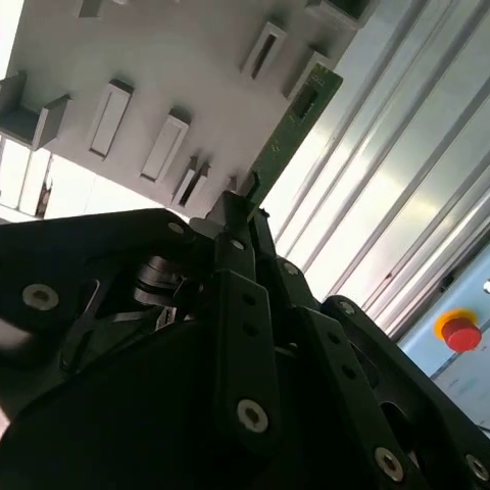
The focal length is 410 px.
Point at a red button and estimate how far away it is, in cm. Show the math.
Position in the image: (462, 336)
Endpoints: (447, 321), (474, 348)
Size in the image = √((474 − 447)² + (348 − 321)²) = 38 px
True size ≈ 3.1 cm
Distance from the camera = focal length × true size ÷ size in the image = 410 × 3.1 ÷ 38 = 33.4 cm
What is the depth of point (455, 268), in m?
0.369
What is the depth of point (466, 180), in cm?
33.0
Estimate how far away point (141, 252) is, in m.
0.106
